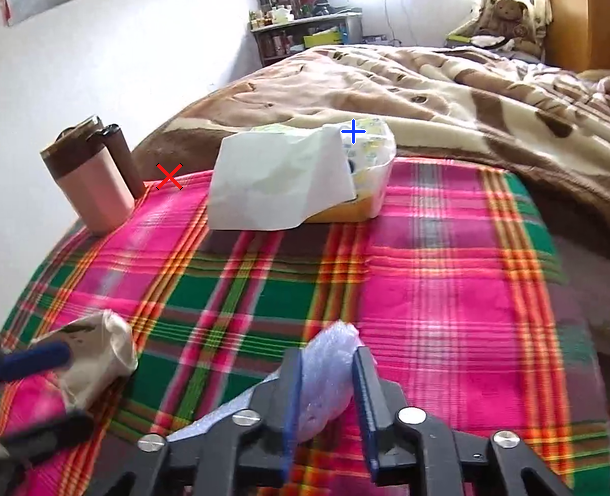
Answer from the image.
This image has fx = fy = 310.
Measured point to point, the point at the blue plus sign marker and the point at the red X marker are 40 cm apart.
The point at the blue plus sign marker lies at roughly 21 cm from the camera.
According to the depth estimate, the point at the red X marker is 50 cm from the camera.
